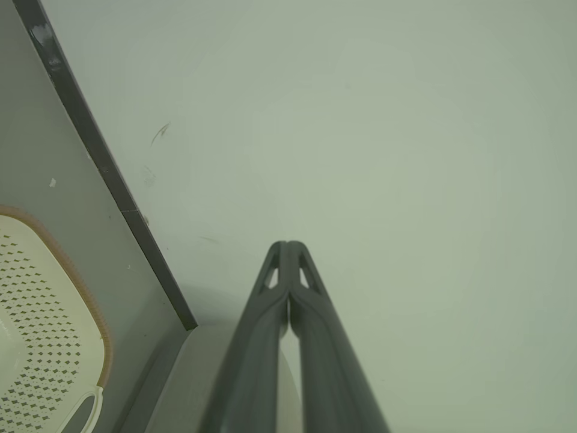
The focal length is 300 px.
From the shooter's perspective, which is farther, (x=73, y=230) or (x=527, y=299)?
(x=527, y=299)

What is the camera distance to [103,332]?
0.415 metres

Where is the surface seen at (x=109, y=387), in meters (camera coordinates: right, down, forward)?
(-0.362, 0.346, 0.592)

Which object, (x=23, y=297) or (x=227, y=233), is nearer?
(x=23, y=297)

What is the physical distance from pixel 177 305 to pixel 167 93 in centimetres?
57.0

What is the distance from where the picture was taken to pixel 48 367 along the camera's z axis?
1.342ft

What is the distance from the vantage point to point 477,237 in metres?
0.579

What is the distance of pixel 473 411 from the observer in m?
0.928

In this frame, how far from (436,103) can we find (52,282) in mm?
609

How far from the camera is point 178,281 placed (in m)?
0.777

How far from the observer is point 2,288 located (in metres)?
0.382

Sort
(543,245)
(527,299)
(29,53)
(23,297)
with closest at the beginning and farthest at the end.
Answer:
(23,297) < (29,53) < (543,245) < (527,299)

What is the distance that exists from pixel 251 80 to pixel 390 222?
0.375 m

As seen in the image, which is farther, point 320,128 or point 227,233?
point 227,233

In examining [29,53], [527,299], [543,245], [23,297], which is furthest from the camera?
[527,299]

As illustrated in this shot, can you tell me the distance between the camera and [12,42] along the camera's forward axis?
0.445 meters

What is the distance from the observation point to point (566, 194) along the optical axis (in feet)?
1.640

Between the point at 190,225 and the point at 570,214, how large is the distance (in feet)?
2.480

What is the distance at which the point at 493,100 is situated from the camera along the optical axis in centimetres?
44.3

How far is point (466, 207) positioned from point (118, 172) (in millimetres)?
698

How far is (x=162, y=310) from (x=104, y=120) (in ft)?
1.614

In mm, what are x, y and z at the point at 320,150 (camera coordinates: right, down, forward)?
(58, -120, 535)

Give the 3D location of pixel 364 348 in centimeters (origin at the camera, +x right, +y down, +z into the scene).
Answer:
(21.1, 36.6, 82.0)
